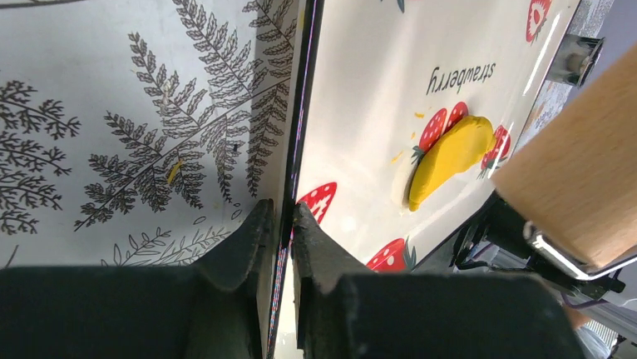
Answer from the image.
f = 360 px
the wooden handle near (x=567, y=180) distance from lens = 10.8 centimeters
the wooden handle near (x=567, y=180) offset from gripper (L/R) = Right: 8.8 centimeters
